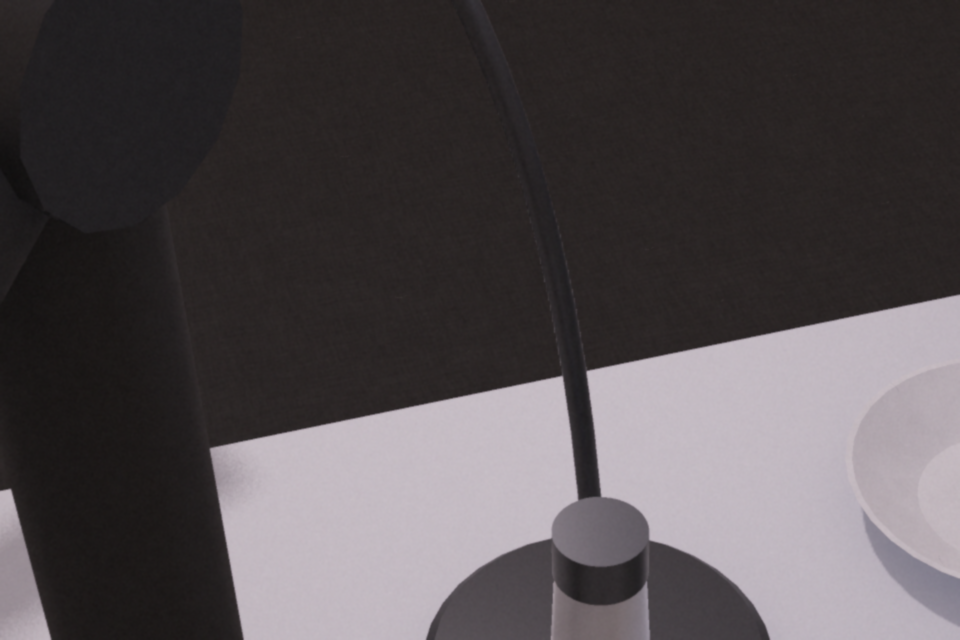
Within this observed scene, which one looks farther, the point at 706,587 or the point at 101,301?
the point at 706,587

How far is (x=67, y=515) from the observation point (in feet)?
1.64

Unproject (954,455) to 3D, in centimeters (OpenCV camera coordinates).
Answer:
(22.4, 6.4, 98.7)

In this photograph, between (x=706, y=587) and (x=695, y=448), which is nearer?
(x=706, y=587)

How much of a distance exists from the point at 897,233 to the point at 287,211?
66.1cm

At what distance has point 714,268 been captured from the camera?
7.181ft

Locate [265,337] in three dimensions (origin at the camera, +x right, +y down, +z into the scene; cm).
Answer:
(-21.8, 1.8, 212.7)

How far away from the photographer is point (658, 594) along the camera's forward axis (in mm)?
905

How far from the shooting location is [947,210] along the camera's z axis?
2253 millimetres

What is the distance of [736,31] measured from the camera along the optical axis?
2.55m

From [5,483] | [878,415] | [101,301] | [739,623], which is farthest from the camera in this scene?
[5,483]

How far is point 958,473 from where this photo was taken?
0.98 meters

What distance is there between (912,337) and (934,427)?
79 millimetres

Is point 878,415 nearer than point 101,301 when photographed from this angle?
No

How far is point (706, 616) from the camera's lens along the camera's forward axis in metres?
0.89

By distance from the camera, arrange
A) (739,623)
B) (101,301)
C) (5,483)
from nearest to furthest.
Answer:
(101,301)
(739,623)
(5,483)

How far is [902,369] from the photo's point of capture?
3.419 ft

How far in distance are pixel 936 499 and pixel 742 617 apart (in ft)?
0.42

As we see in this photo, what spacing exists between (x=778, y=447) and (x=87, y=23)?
0.65 m

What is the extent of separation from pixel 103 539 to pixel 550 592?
1.406 ft

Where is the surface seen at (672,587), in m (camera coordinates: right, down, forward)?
(0.084, 0.116, 0.908)

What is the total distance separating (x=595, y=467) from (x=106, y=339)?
1.240ft

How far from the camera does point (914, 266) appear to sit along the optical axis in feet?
7.15
